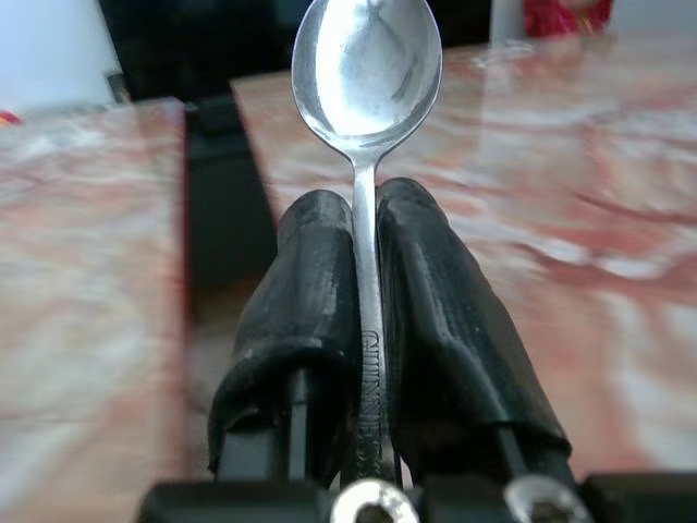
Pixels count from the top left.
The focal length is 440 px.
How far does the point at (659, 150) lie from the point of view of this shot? 16 in.
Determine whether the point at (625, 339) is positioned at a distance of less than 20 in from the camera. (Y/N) Y.
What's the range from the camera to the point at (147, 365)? 9 in.
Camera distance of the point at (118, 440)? 7 in.
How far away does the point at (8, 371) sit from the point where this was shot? 9 in.
